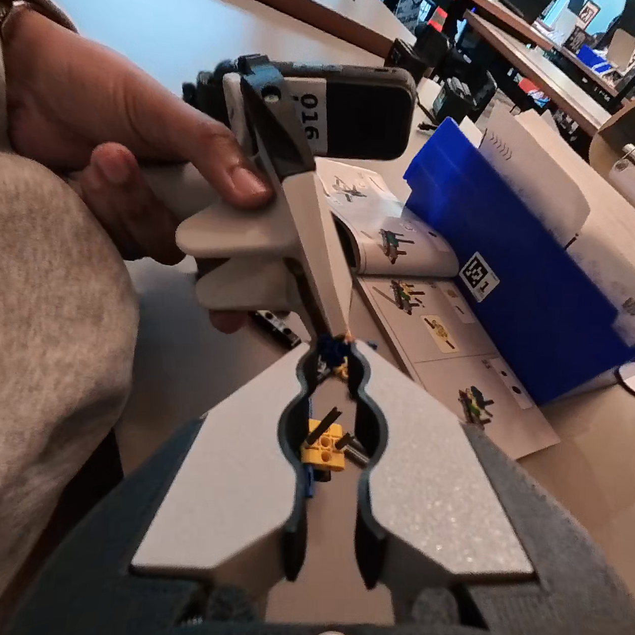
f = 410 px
Could you estimate how far point 116,276 is from the camera?
It's 0.185 m away.
Point 4,329 — depth?
Close to 0.140 m.
Give the depth of point 400,366 relative to the camera.
About 0.310 m.
So how far away from us is point 17,104 in this picture?
Estimated at 0.188 m.
What's the depth of point 3,322 in this frame?
About 0.140 m from the camera.
